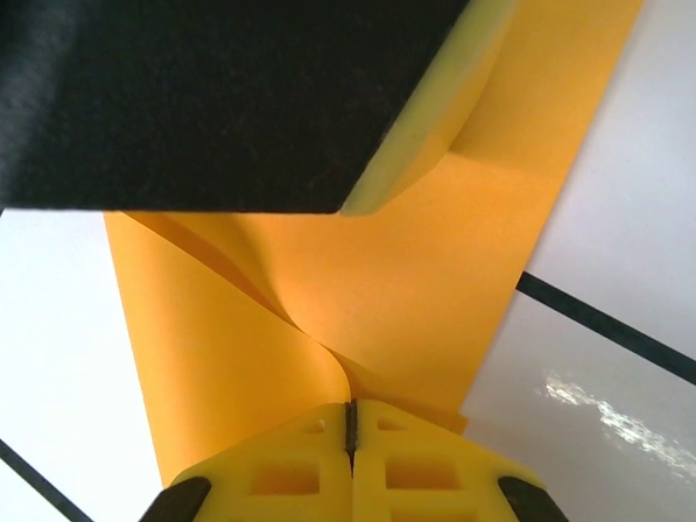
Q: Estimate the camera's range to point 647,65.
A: 3.5in
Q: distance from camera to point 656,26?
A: 3.5in
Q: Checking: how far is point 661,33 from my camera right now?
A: 3.5in
